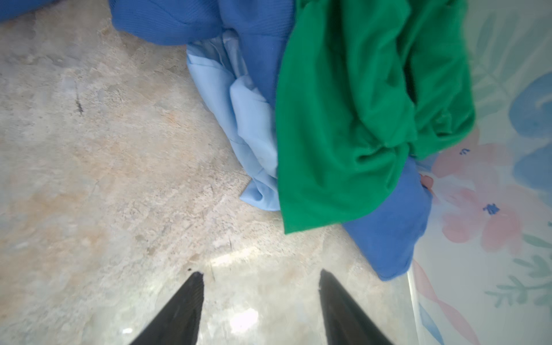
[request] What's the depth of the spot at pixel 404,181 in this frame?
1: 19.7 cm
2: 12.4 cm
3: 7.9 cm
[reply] 1
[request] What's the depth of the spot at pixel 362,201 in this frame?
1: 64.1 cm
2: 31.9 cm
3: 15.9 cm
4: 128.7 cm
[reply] 3
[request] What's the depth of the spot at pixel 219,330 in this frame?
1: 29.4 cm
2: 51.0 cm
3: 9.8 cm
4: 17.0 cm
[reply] 4
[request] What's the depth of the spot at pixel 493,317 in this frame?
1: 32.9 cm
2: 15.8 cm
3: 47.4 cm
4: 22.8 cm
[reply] 4
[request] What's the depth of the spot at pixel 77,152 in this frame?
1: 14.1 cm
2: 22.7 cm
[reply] 1
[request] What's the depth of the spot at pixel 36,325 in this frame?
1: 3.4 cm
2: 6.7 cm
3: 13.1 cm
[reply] 3
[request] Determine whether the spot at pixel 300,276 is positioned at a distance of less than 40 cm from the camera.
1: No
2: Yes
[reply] 2
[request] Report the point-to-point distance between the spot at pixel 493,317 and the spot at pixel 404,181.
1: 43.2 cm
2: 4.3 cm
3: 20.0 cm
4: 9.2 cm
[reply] 3
